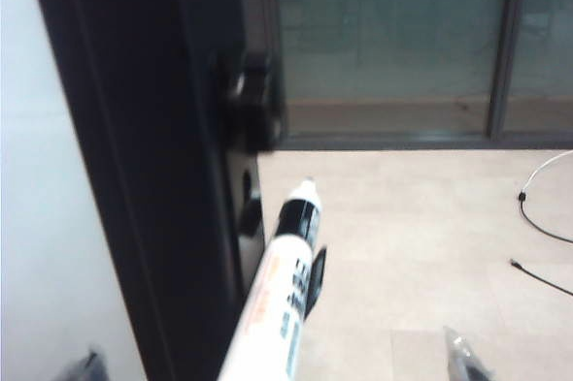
Prompt: Along the line the hand is pointing, how far ahead of the fingertips does the pen @ (277, 315) lie, in cm?
Response: 1.0 cm.

Prompt: How far is the pen @ (277, 315) displaced vertically from the end effector's aim, in the end effector frame, in cm?
Response: Up by 0.2 cm.

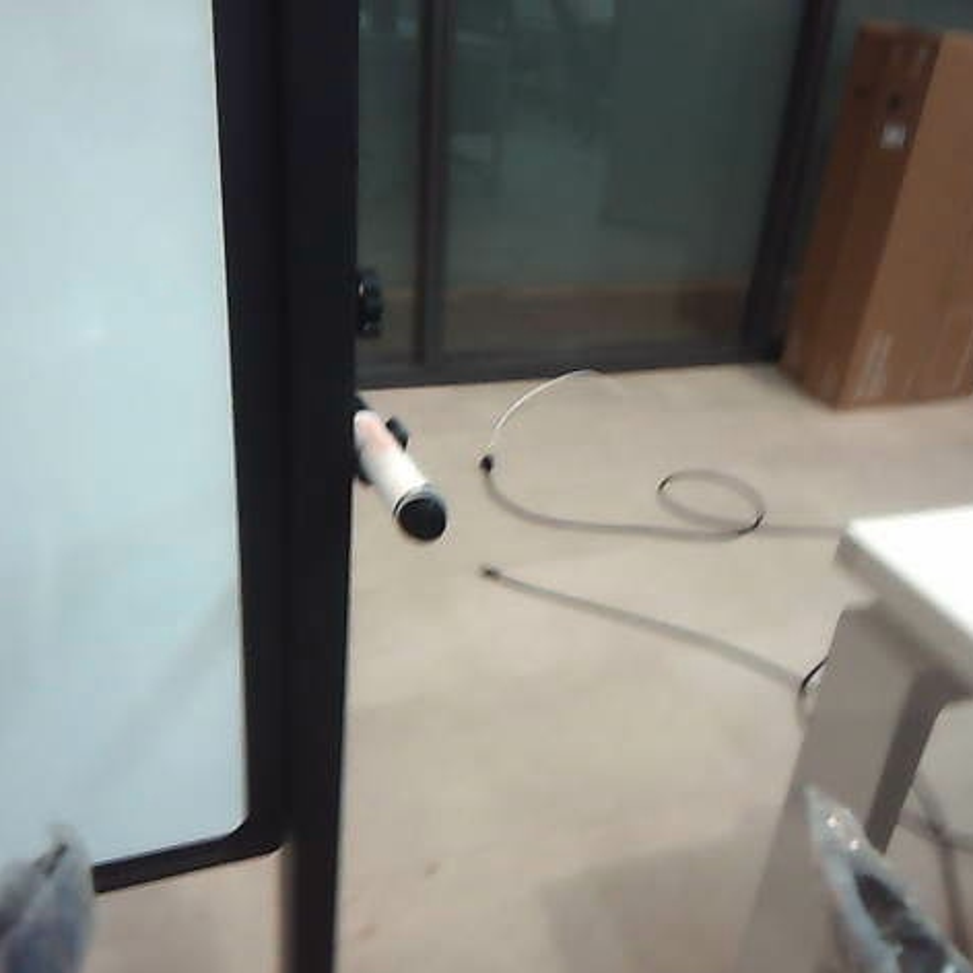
Prompt: Along the line the hand is pointing, how far ahead of the fingertips does the pen @ (390, 477) lie?
A. 18.9 cm B. 8.7 cm C. 40.8 cm
Response: A

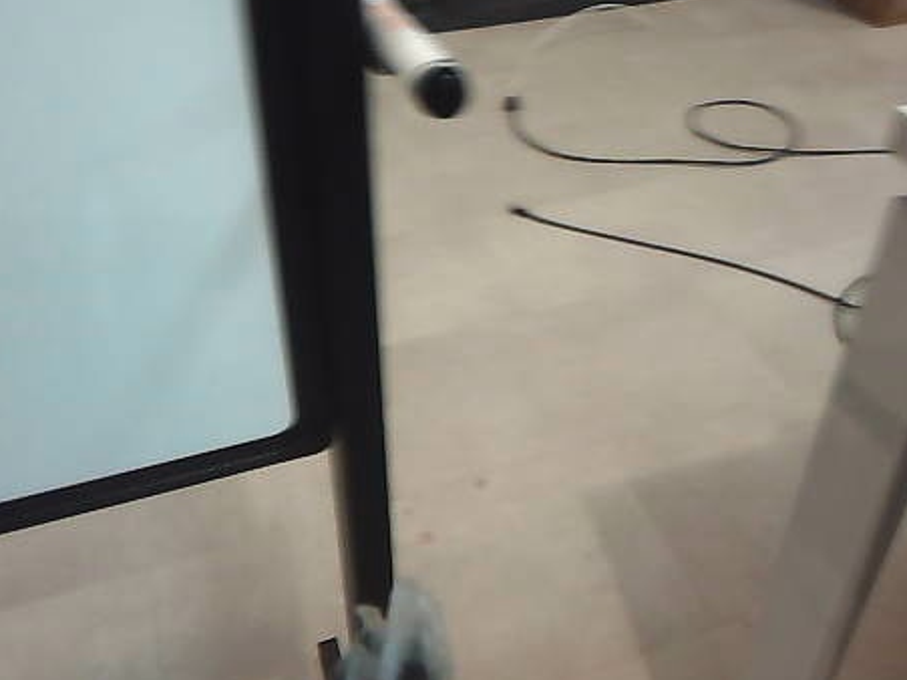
Prompt: Along the line the hand is pointing, how far ahead of the fingertips does the pen @ (407, 53) lie?
A. 12.0 cm B. 19.9 cm
Response: B

